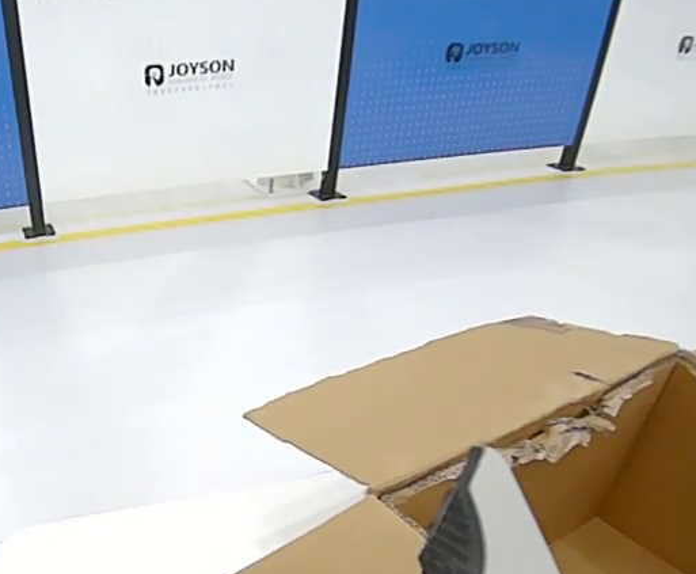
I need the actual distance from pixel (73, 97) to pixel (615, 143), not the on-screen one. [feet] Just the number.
10.3

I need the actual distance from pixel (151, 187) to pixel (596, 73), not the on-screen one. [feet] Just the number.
7.8

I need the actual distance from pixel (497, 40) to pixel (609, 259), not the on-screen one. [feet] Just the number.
3.9

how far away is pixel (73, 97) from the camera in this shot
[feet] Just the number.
8.5

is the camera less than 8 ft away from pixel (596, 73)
No.

